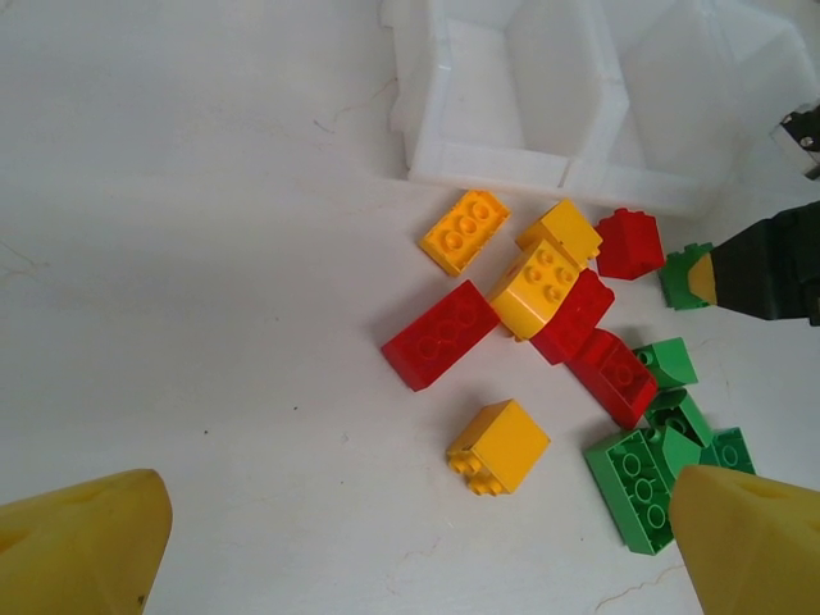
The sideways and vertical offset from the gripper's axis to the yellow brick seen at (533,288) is 67 millimeters to the right and 44 millimeters down.
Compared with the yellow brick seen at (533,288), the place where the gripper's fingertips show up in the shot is lower.
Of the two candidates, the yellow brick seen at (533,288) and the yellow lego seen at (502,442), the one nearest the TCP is the yellow lego.
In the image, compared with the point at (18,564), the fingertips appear higher.
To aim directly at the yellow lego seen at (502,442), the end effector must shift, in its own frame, down.
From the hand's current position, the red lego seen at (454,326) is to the right.
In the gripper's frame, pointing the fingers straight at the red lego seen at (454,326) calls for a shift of 21 millimeters to the right and 59 millimeters down.
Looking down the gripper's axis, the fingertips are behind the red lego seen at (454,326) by 178 millimeters.
